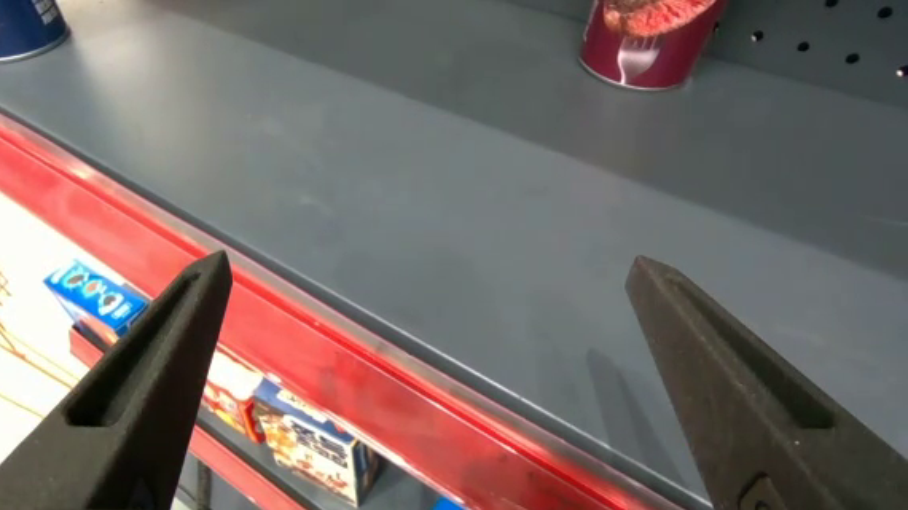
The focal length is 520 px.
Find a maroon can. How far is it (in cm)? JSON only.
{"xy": [645, 40], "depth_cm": 30.1}
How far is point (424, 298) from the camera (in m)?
0.23
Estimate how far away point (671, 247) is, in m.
0.25
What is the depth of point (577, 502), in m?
0.18
